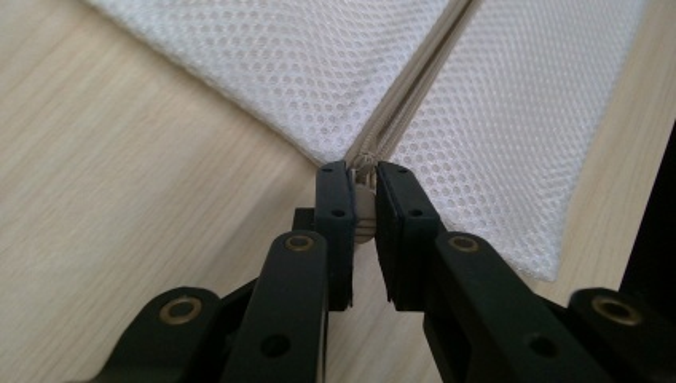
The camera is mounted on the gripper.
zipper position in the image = (407, 102)
